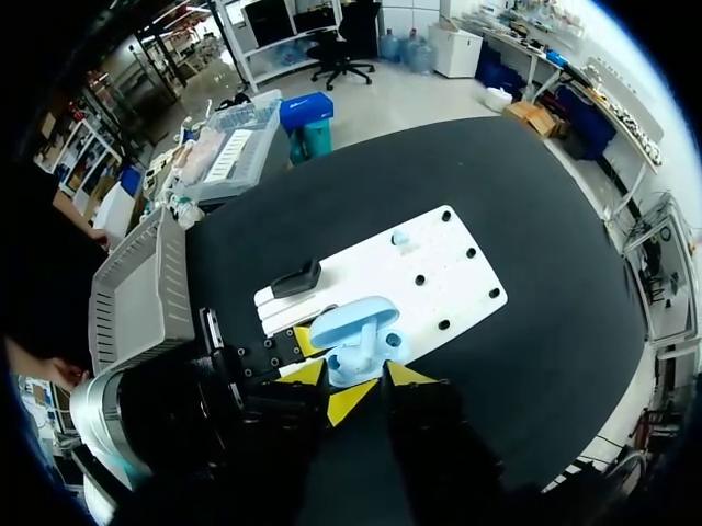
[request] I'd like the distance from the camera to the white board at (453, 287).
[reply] It's 265 millimetres away.
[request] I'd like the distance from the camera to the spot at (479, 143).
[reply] It's 350 millimetres away.
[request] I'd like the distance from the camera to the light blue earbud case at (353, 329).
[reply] It's 116 millimetres away.
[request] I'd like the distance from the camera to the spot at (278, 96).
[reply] It's 1064 millimetres away.
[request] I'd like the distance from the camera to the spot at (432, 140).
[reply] It's 357 millimetres away.
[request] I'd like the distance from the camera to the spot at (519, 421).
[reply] It's 205 millimetres away.
